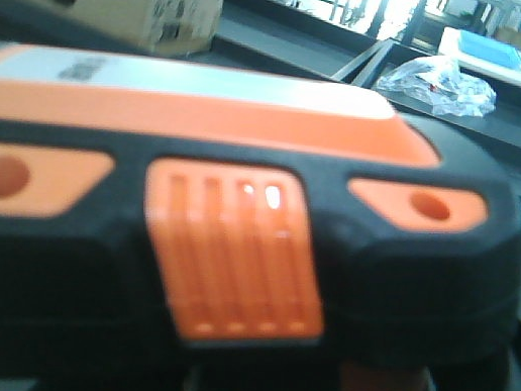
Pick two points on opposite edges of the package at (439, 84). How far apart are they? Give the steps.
True span ~ 29.6 cm
Edges: (398, 66), (493, 108)
Span in the image = sqrt((493 - 398)**2 + (108 - 66)**2) = 104 px
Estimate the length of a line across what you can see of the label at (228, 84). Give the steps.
True span ~ 6.4 cm
Edges: (2, 60), (387, 101)
Span in the image = sqrt((387 - 2)**2 + (101 - 60)**2) = 387 px
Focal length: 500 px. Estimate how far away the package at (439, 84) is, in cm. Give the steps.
Distance from the camera = focal length * true span / span in the image = 500 * 29.6 / 104 = 142.3 cm
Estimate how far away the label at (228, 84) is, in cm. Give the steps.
Distance from the camera = focal length * true span / span in the image = 500 * 6.4 / 387 = 8.3 cm
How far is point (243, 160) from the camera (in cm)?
6.4
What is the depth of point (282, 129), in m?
0.072
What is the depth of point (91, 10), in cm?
77.1
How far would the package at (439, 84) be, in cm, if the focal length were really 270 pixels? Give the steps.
Distance from the camera = focal length * true span / span in the image = 270 * 29.6 / 104 = 76.8 cm
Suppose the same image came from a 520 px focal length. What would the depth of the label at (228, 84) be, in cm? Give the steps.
Distance from the camera = focal length * true span / span in the image = 520 * 6.4 / 387 = 8.6 cm
